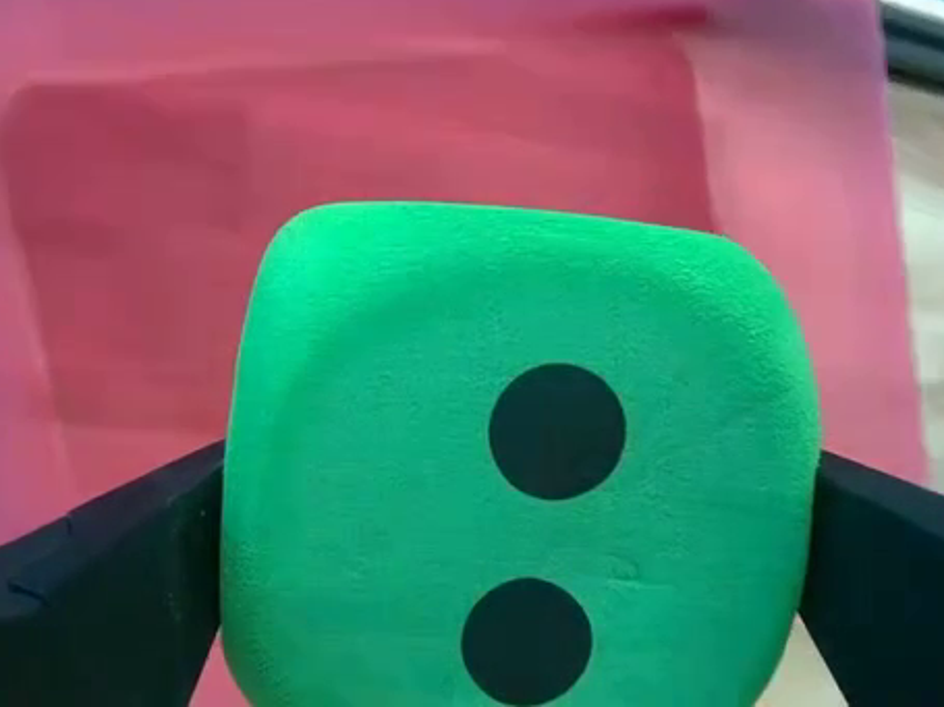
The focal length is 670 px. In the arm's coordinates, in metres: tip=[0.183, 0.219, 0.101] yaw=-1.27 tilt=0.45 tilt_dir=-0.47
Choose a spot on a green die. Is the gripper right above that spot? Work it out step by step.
Green die: pixel (517, 511)
Going straight down, the gripper lands at: (507, 457)
Offset right in the picture ≈ -0.011 m
Offset up in the picture ≈ 0.000 m
Picture right, in the arm's axes = (cos(yaw), sin(yaw)) = (cos(-1.27), sin(-1.27)) = (0.296, -0.955)
Picture up, in the arm's axes = (-sin(yaw), cos(yaw)) = (0.955, 0.296)
Move = offset right × picture right + offset up × picture up = -0.011 × (0.296, -0.955) + 0.000 × (0.955, 0.296) = (-0.003, 0.011) m
Goal = tip + move = (0.183, 0.219) + (-0.003, 0.011) = (0.180, 0.230) m
Length of the move = √((-0.003)² + 0.011²) = 0.011 m
Lined up (within 0.02 m)? 0.011 < 0.02, so yes
